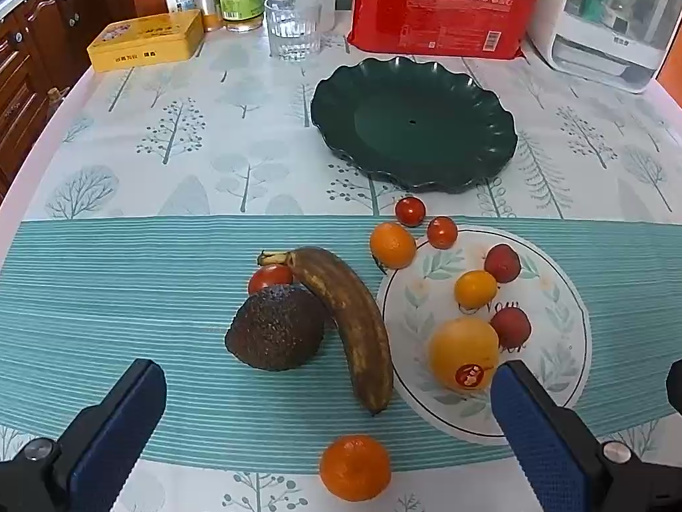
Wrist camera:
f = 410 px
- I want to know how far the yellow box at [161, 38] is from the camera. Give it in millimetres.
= 536
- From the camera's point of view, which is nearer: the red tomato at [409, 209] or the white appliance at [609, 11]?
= red tomato
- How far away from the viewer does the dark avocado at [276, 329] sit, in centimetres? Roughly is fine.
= 27
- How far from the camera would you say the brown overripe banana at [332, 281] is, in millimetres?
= 312
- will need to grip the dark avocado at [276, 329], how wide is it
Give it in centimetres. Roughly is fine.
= 6
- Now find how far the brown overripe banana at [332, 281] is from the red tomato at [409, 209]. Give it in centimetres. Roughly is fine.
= 11
